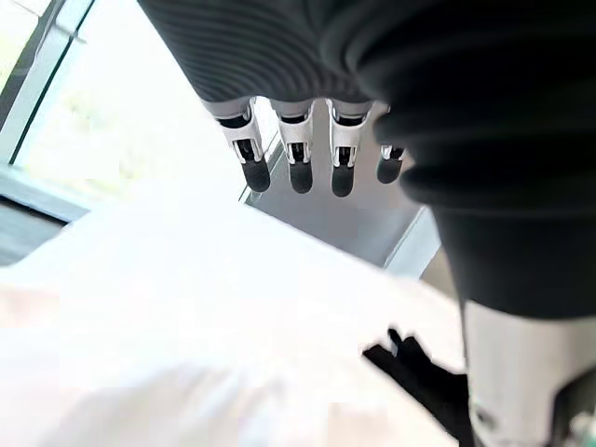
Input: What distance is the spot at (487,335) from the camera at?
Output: 9.3 cm
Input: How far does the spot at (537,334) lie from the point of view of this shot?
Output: 7.3 cm
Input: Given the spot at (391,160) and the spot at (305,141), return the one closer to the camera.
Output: The spot at (305,141)
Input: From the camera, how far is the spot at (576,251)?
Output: 6.1 cm
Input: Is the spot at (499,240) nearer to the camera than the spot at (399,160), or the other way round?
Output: The spot at (499,240)
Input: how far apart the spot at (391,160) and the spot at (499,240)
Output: 14.0 cm
